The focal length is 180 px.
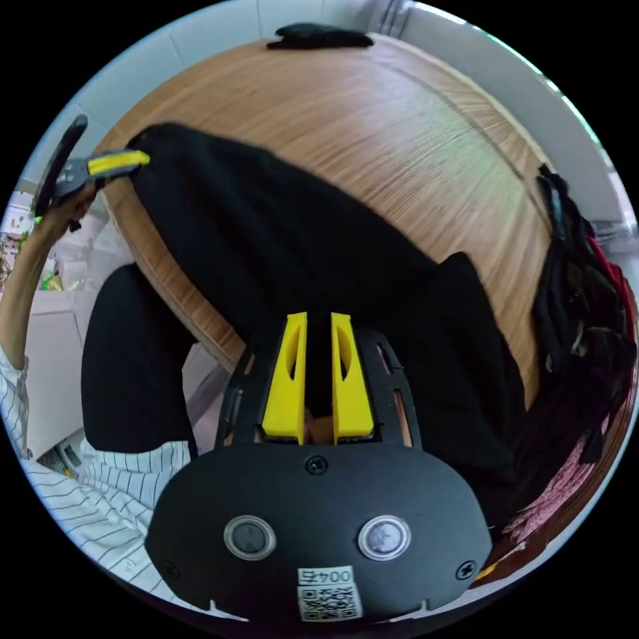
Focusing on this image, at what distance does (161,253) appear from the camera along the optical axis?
204 mm

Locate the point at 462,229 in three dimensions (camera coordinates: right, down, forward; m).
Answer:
(0.254, -0.167, 0.248)

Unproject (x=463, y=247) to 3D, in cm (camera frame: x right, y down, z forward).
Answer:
(25.0, -13.3, 25.1)

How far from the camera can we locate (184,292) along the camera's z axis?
0.213 metres

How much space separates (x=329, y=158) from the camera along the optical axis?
0.219 m

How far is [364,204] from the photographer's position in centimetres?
23.1

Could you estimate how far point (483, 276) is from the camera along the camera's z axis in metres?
0.259

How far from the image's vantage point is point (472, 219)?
0.248m

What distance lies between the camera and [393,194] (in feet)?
0.765

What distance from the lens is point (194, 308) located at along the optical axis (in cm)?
21.5

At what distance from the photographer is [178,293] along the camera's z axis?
213mm
